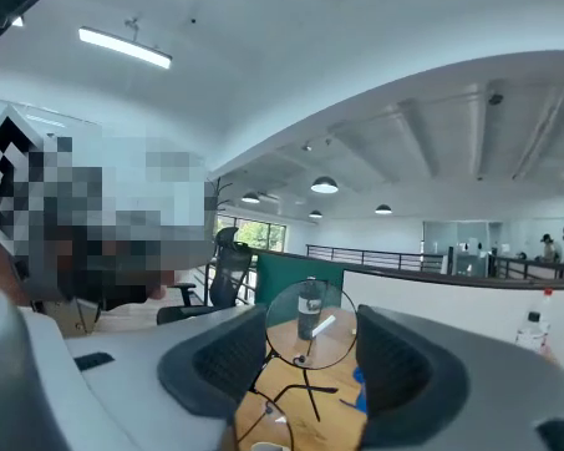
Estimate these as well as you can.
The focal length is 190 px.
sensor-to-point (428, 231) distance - 4.21 m
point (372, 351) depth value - 0.08 m
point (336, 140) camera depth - 3.37 m
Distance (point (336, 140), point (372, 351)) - 3.85 m
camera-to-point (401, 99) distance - 0.95 m
